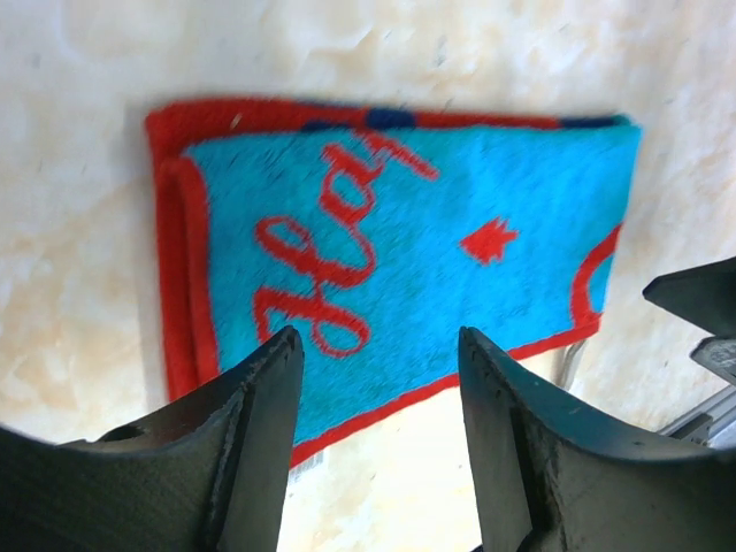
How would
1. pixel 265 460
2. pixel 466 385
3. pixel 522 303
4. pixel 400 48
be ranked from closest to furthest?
1. pixel 265 460
2. pixel 466 385
3. pixel 400 48
4. pixel 522 303

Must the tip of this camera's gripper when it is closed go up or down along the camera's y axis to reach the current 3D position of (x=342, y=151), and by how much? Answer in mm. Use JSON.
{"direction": "up", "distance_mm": 62}

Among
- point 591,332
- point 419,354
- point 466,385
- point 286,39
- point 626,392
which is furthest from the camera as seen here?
point 626,392

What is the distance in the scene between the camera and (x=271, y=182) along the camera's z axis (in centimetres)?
15.9

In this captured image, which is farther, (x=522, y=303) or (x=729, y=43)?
(x=729, y=43)

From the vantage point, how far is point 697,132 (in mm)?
339

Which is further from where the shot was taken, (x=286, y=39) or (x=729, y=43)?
(x=729, y=43)

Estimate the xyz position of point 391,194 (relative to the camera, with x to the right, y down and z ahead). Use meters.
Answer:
(0.009, -0.030, 0.187)

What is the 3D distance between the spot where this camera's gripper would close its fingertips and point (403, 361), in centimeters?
7.4

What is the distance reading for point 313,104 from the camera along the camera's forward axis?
0.172 m

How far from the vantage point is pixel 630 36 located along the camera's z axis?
26.1 cm

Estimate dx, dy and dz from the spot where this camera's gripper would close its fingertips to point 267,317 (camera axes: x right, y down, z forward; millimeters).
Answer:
(-38, -5, 24)

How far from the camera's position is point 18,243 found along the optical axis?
5.38 inches

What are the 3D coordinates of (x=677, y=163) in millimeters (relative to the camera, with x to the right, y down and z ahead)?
(215, -78, 337)

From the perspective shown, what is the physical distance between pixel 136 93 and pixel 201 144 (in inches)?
0.86

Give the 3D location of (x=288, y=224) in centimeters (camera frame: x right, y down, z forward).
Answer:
(-2.7, -1.7, 16.7)

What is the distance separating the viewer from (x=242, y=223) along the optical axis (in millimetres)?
158

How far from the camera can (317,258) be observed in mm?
178

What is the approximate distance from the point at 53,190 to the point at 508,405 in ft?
0.428

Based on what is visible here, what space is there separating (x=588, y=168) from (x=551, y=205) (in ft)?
0.100

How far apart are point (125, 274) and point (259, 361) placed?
6.9 cm

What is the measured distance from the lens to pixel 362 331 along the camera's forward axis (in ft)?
0.659

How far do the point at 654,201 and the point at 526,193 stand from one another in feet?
0.532

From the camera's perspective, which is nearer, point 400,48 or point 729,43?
point 400,48

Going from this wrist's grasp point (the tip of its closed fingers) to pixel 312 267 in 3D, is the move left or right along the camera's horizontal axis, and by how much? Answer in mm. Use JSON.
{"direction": "left", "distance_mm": 23}

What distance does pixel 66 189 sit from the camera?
0.139 m

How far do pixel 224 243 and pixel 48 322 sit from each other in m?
0.055
